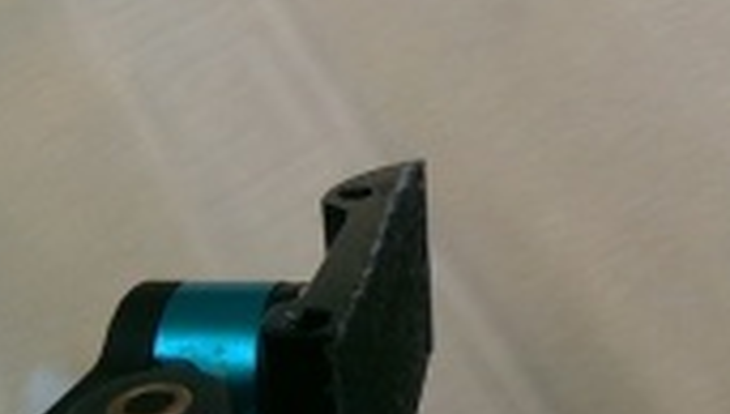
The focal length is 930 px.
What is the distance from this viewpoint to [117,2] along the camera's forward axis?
9.52 inches

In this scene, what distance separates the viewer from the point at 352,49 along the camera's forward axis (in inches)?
8.78

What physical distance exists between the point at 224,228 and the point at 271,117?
0.094 feet

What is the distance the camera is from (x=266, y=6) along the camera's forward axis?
0.234 meters

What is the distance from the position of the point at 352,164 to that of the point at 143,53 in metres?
0.062

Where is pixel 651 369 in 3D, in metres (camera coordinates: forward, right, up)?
(0.174, 0.055, -0.032)

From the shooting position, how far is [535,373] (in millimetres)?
178

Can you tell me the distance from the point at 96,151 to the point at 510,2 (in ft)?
0.330

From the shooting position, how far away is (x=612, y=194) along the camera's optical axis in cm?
19.3

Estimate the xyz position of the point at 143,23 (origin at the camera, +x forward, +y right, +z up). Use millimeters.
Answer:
(237, -52, 45)

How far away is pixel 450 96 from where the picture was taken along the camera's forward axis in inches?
8.33

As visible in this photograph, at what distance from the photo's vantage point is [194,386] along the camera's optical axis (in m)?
0.075

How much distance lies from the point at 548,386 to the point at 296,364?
11.2 centimetres

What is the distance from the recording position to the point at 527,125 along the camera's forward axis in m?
0.204

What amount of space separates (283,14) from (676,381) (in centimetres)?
12.7

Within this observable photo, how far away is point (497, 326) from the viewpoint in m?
0.184

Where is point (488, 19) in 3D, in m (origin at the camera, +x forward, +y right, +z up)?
(0.220, 0.030, 0.045)
